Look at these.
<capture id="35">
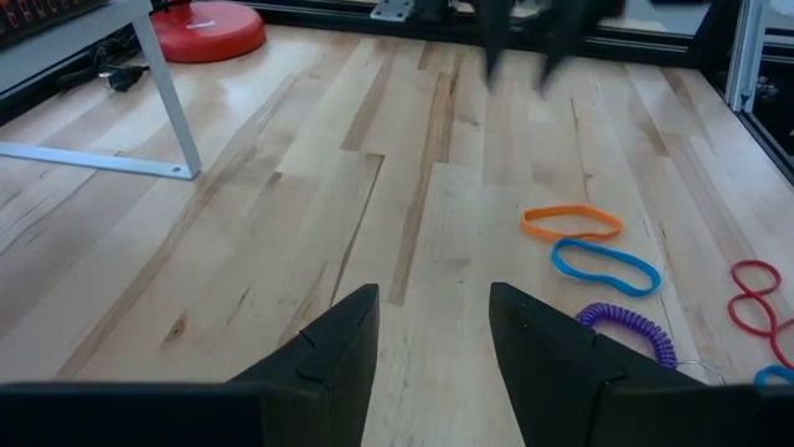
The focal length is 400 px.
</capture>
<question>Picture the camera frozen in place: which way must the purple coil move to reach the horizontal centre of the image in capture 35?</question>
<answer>left</answer>
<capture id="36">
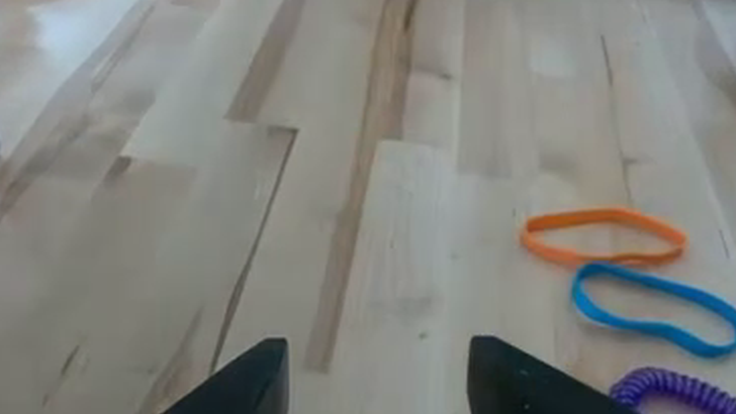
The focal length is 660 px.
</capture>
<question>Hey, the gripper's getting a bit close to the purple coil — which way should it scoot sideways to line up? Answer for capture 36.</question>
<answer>right</answer>
